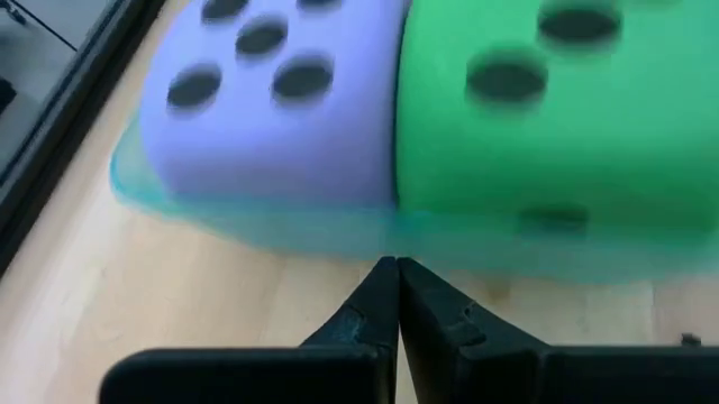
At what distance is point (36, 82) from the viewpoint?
5.623ft

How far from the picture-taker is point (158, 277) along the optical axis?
0.565ft

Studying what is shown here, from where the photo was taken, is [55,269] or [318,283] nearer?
[318,283]

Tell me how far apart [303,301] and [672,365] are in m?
0.131

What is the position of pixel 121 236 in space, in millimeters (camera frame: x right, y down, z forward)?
(-125, 16, 187)

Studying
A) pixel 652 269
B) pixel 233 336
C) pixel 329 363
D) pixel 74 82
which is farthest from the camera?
pixel 74 82

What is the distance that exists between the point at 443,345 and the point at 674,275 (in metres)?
0.113

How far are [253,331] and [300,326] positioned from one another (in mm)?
21

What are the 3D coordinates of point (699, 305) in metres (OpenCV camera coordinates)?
(0.113, 0.034, 0.121)

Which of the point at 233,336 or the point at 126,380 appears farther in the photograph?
the point at 233,336

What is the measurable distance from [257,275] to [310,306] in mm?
29

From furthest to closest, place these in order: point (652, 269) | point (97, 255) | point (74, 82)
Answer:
point (74, 82), point (97, 255), point (652, 269)

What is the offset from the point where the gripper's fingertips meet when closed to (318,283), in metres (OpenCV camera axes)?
(-0.029, 0.014, 0.044)

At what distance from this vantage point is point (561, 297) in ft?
0.429

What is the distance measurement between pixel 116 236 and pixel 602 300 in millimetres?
222

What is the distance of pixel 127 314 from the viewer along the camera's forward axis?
0.552 feet

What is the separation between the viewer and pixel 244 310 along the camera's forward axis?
0.156 m

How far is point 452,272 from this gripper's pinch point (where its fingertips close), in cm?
4.2

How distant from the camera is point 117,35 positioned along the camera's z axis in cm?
23.5

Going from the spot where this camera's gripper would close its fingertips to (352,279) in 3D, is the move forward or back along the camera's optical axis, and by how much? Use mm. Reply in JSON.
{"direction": "forward", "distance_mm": 41}

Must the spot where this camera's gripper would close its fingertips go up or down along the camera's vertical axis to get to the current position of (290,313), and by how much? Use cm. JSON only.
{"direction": "down", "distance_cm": 2.6}

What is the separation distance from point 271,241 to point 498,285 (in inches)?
3.67

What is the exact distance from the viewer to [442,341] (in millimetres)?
64

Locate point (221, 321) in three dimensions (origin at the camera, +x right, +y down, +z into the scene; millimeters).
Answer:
(-61, 50, 156)

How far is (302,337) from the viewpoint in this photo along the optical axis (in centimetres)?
14.6

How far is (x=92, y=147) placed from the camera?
8.57 inches

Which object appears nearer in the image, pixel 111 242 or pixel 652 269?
pixel 652 269
